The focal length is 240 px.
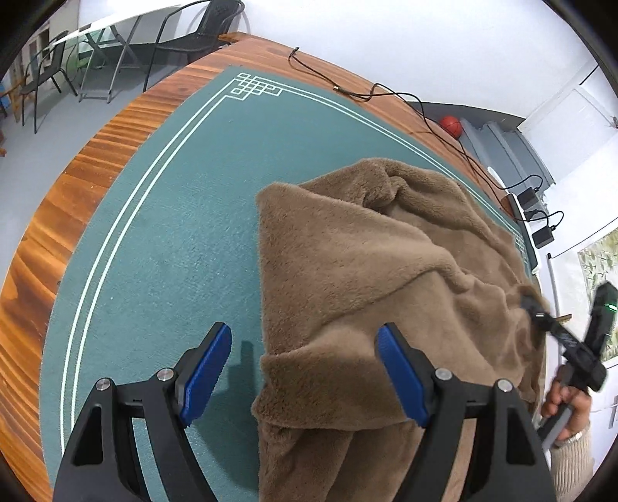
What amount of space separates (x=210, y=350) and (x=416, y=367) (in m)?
0.080

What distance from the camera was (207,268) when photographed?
15.5 centimetres

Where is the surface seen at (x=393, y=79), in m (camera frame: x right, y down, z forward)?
(0.654, -1.350, 1.261)

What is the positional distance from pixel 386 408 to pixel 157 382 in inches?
4.68

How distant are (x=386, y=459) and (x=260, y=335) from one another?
0.128 meters

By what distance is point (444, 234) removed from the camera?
0.234 meters

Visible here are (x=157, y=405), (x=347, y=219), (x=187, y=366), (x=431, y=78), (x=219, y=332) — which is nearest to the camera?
(x=157, y=405)

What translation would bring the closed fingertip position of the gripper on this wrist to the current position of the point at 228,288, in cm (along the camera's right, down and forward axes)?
(-5.2, -1.8, 2.5)

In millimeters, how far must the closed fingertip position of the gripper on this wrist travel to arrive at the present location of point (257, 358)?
44

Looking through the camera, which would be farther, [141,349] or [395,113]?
[395,113]

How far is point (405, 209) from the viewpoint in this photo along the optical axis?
0.718ft

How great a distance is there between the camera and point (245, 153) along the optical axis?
20.4cm

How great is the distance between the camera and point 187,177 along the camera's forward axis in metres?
0.174

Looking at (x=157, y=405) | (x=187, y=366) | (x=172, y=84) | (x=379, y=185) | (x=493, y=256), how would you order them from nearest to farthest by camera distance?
1. (x=157, y=405)
2. (x=187, y=366)
3. (x=379, y=185)
4. (x=172, y=84)
5. (x=493, y=256)

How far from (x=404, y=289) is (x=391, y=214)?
3.90 inches

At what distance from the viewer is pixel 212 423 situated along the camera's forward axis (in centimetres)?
11.7

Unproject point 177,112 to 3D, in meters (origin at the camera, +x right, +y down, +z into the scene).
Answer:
(-0.142, -0.169, 0.198)

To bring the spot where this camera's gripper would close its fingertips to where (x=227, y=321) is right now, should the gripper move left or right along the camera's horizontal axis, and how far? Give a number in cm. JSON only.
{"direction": "left", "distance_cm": 5.0}

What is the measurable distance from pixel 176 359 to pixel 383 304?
5.20 inches

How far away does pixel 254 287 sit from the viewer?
6.37 inches

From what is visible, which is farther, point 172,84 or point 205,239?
point 172,84

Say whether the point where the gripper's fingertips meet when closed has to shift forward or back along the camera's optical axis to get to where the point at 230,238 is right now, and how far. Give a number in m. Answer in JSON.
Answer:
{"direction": "forward", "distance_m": 0.038}

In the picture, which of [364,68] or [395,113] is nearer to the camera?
[395,113]

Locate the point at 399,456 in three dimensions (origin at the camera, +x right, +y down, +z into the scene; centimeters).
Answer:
(6.8, 13.8, 11.7)

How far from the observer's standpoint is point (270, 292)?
0.128 m

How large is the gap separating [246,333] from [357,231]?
0.318ft

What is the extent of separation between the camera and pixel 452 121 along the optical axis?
1.314 metres
